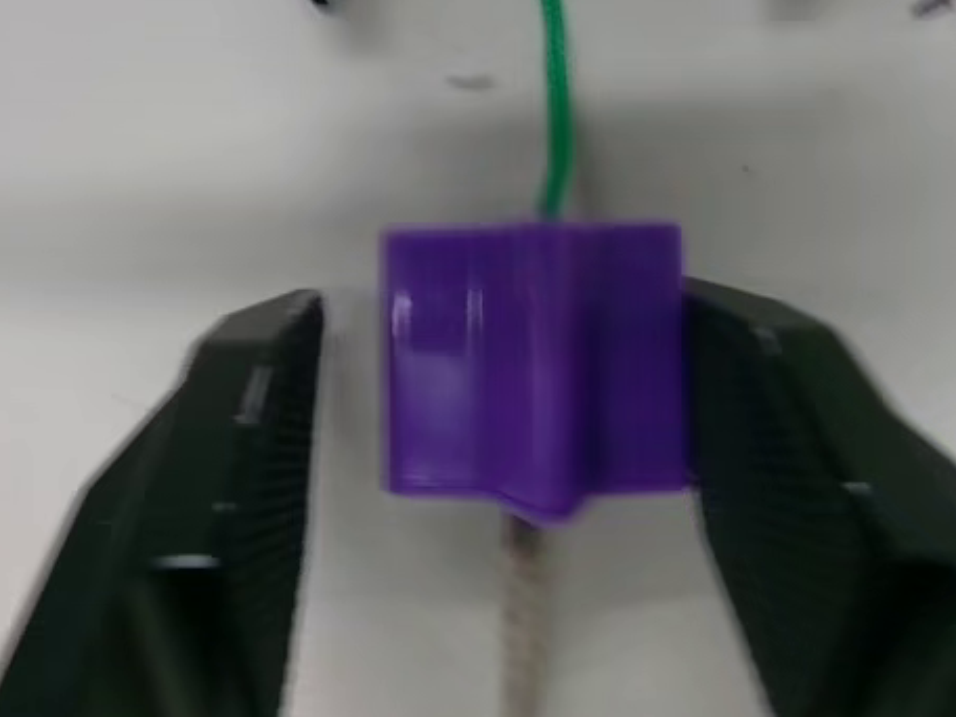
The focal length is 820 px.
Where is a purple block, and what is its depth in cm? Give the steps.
Location: (531, 334)
Edges: (533, 225), (537, 520)
Apparent span = sqrt((537 - 533)**2 + (520 - 225)**2) = 295 px
Physical span ~ 3.1 cm
Depth = focal length * physical span / apparent span = 820 * 3.1 / 295 = 8.6 cm
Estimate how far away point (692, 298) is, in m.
0.09
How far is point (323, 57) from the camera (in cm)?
10.8
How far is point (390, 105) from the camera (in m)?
0.11
